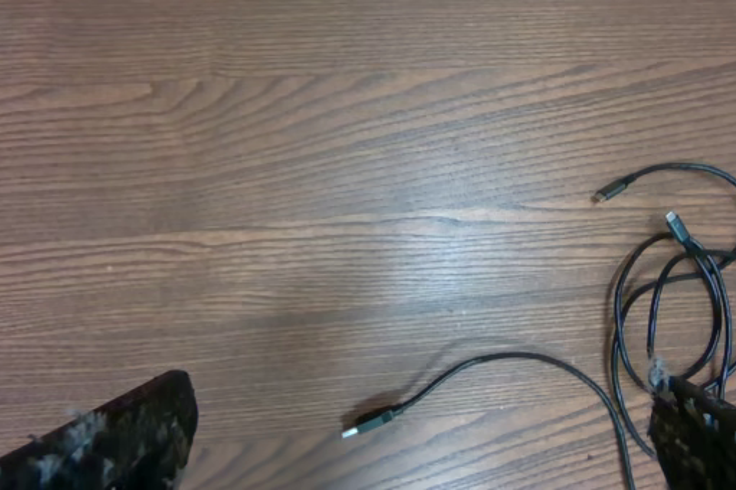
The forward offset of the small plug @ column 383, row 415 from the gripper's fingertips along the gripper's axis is 7.2in.
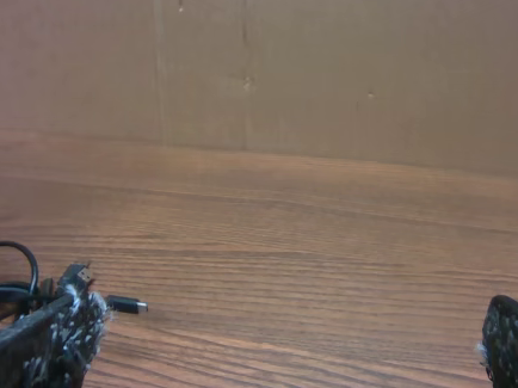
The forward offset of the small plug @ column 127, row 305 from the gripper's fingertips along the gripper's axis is 7.1in.
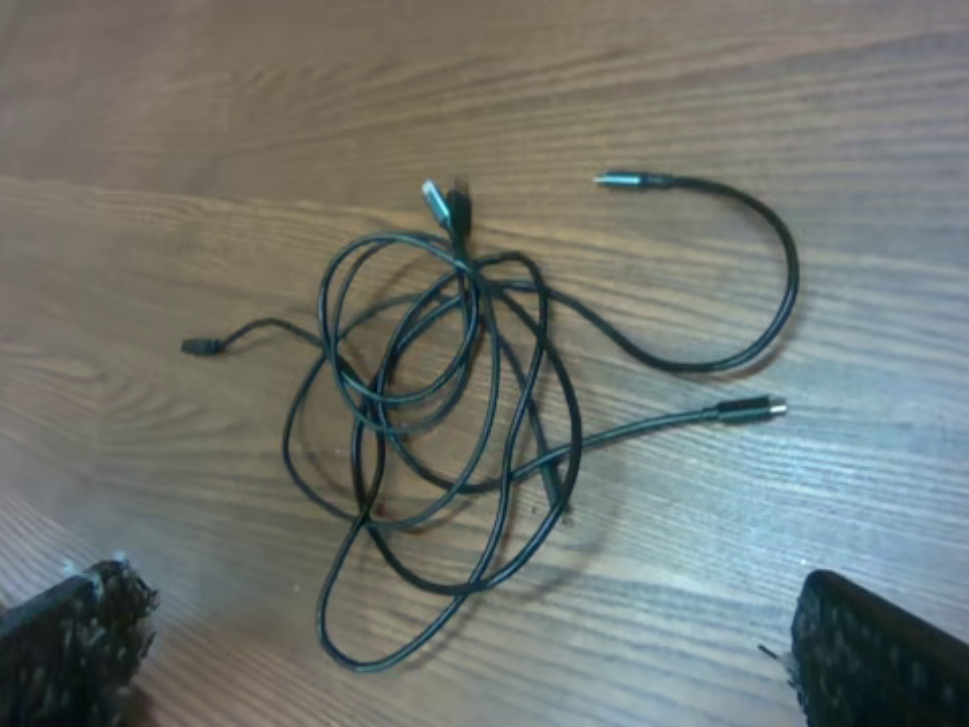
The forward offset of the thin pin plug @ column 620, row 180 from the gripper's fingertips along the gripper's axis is 11.9in.
